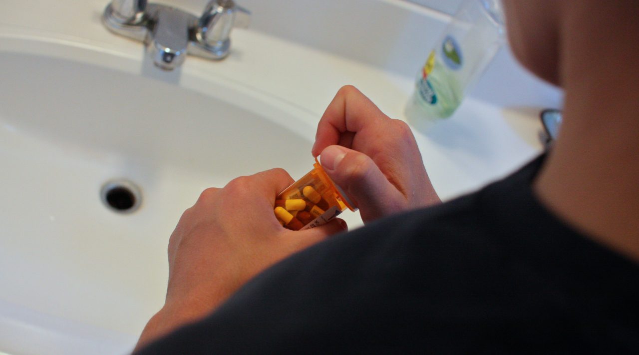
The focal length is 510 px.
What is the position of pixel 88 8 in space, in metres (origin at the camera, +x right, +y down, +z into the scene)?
(-0.27, -0.20, 0.59)

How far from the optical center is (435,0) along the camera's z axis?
2.08 feet

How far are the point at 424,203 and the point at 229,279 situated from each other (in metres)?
0.18

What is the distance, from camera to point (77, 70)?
1.84 feet

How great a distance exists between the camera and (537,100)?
0.71 meters

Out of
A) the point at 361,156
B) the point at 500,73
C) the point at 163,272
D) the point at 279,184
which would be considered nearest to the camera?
the point at 361,156

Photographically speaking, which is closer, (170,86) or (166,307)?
(166,307)

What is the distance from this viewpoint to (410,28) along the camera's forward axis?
64 cm

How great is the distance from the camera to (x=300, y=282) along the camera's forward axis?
0.20 metres

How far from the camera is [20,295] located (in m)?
0.48

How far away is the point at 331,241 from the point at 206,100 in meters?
0.42

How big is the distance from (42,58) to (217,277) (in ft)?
1.21

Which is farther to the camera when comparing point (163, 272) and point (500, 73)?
point (500, 73)

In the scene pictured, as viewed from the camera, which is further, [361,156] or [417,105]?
[417,105]

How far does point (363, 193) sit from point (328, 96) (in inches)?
11.4

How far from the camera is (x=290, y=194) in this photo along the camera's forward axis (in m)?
0.39

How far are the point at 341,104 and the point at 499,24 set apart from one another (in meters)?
0.26

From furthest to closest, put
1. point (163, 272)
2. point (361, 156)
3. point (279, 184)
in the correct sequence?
point (163, 272)
point (279, 184)
point (361, 156)

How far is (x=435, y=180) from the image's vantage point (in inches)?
22.3

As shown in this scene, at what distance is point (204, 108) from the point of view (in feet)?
1.96

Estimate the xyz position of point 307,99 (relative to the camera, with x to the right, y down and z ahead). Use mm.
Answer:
(-14, -91, 595)

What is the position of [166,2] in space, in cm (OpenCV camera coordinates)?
(-19, -21, 62)

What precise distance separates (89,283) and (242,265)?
0.27 meters
